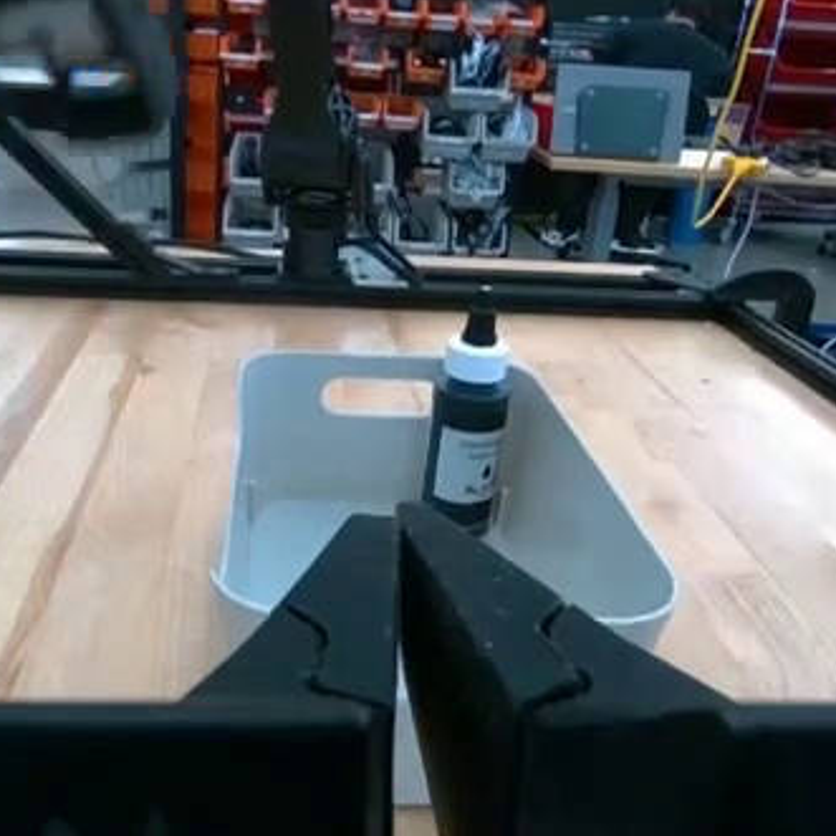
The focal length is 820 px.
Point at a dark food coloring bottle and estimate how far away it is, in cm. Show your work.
Position in the image: (471, 387)
Edge pixels: (431, 405), (507, 414)
Size in pixels = √((507 − 431)² + (414 − 405)²) = 77 px
Physical size ≈ 3.4 cm
Distance = focal length × physical size ÷ size in pixels = 820 × 3.4 ÷ 77 = 36.2 cm
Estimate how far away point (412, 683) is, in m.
0.091
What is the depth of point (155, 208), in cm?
258.2
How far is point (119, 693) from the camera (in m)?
0.297
